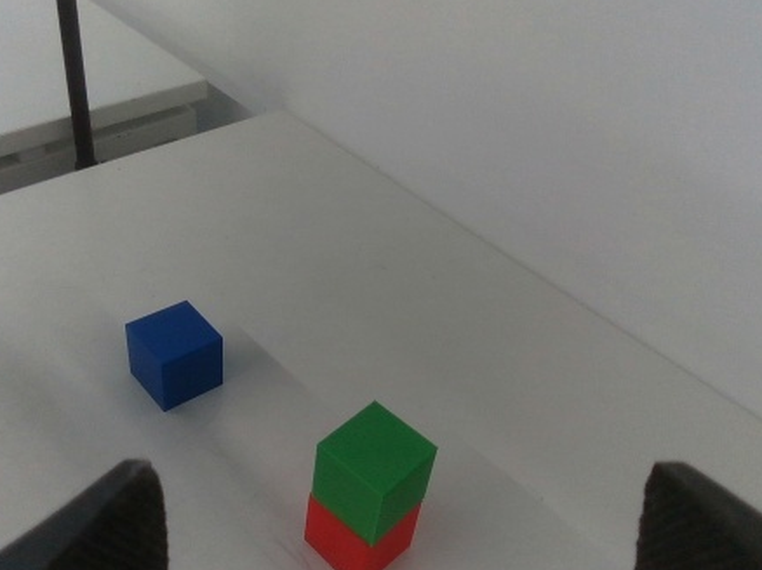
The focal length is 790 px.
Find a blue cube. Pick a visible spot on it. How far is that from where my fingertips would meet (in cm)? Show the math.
Where the fingertips would meet: at (409, 514), depth ≈ 11.9 cm
Blue cube: at (174, 341), depth ≈ 56.8 cm
Forward = object depth − fingertip depth = 56.8 − 11.9 = 44.9 cm
Right of the fingertips ≈ -14.4 cm
Down from the fingertips ≈ -0.5 cm
Distance = √(forward² + right² + down²) = √(44.9² + (-14.4)² + (-0.5)²) = 47.2 cm
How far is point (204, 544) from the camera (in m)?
0.51
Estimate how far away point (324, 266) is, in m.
0.73
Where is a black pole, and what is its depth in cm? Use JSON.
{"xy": [73, 89], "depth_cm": 79.6}
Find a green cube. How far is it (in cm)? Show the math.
Pixel: (374, 457)
Opposite edges: (333, 514), (410, 426)
Size in pixels = √((410 − 333)² + (514 − 426)²) = 117 px
Physical size ≈ 7.0 cm
Distance = focal length × physical size / size in pixels = 790 × 7.0 / 117 = 47.3 cm
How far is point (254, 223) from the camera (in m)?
0.77
